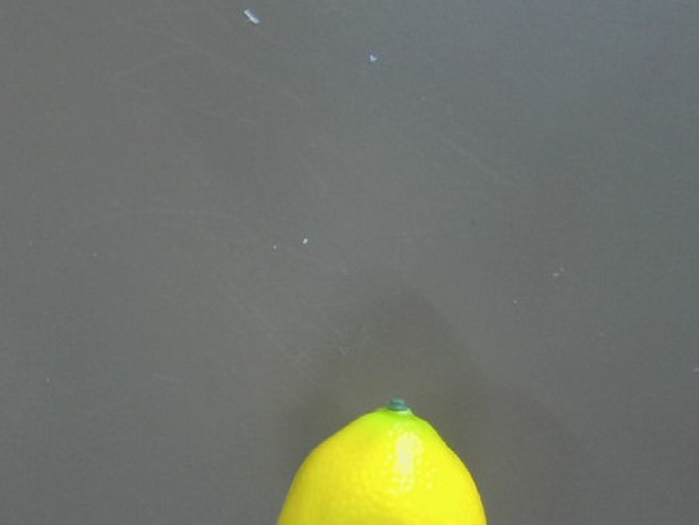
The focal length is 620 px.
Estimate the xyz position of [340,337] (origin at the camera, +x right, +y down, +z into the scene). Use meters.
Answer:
(-0.003, 0.028, 0.232)

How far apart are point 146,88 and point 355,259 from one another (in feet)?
0.351

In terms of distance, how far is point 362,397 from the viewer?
22.9 cm

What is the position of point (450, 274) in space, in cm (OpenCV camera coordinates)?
(3.7, 0.5, 23.2)

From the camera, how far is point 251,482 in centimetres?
22.8

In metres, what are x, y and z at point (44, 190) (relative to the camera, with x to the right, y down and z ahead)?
(-0.121, -0.029, 0.241)

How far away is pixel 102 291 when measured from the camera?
9.33 inches

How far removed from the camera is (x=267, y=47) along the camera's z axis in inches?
9.54

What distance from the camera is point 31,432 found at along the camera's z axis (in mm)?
233

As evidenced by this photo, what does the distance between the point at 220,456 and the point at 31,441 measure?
7.5 cm

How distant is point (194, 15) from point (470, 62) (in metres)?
0.109

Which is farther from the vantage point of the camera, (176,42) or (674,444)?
(176,42)

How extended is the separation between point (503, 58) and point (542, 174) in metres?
0.046

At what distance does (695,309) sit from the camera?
0.228 metres

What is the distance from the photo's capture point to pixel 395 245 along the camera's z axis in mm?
234

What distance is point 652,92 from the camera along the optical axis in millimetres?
235

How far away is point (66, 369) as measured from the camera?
9.25 inches

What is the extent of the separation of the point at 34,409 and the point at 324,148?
5.94 inches

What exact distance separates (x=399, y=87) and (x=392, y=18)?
0.027m
